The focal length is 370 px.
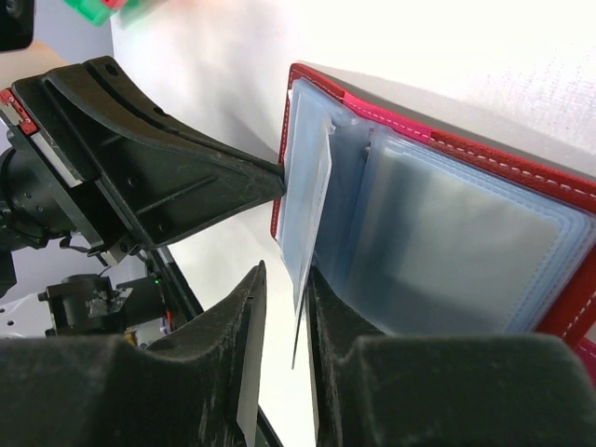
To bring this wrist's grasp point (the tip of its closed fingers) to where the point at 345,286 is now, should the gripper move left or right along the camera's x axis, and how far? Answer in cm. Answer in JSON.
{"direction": "right", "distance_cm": 2.7}

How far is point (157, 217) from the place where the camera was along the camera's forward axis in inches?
7.87

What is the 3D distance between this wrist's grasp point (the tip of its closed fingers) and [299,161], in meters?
0.057

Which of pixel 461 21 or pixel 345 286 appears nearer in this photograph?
pixel 461 21

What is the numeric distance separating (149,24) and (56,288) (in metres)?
0.323

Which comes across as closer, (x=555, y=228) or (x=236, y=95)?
(x=555, y=228)

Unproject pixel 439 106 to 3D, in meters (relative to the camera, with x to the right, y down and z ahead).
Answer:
(0.047, -0.040, 0.122)

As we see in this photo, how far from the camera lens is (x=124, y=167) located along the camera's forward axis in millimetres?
187

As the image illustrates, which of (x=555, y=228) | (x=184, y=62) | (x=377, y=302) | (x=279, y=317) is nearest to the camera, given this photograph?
(x=555, y=228)

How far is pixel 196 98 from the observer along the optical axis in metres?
0.301

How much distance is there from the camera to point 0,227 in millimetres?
210

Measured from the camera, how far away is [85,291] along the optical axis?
0.453 metres

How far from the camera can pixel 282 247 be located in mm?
204

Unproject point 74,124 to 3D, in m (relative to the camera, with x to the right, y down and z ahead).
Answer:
(-0.109, -0.049, 0.174)

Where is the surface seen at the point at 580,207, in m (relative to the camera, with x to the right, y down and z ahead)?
(0.071, -0.005, 0.091)

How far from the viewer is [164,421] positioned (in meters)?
0.049

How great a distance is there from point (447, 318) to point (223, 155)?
0.427 ft

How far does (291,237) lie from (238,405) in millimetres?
106

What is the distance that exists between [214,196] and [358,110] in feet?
0.302

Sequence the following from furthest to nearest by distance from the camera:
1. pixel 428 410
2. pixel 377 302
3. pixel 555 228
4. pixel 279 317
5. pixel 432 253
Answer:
pixel 279 317 → pixel 377 302 → pixel 432 253 → pixel 555 228 → pixel 428 410

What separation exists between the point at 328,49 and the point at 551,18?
9.0 centimetres

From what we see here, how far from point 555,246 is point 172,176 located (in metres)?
0.167

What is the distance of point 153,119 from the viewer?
0.193m

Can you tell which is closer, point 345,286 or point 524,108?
point 524,108

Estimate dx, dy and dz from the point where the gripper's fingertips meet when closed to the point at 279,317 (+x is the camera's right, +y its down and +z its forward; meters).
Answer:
(-0.008, 0.044, 0.104)

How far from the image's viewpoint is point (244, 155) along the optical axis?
198 mm

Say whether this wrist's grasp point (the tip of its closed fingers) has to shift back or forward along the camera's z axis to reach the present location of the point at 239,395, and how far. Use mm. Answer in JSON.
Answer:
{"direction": "back", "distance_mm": 57}
